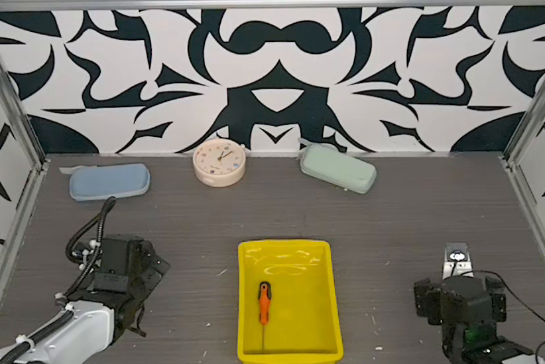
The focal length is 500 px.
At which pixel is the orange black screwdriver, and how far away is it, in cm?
(266, 287), 97.5 cm
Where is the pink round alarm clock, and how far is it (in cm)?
(218, 163), 118.9 cm
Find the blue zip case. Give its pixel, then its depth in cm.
(109, 180), 115.1 cm
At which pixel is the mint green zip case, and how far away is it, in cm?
(345, 170), 118.3 cm
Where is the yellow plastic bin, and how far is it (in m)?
(302, 334), 0.936 m
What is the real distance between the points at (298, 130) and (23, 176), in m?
0.69
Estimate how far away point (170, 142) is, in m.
1.25
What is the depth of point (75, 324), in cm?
58.2
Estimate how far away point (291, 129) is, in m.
1.23
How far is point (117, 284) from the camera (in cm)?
72.4
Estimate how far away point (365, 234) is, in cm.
114.2
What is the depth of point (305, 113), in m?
1.19
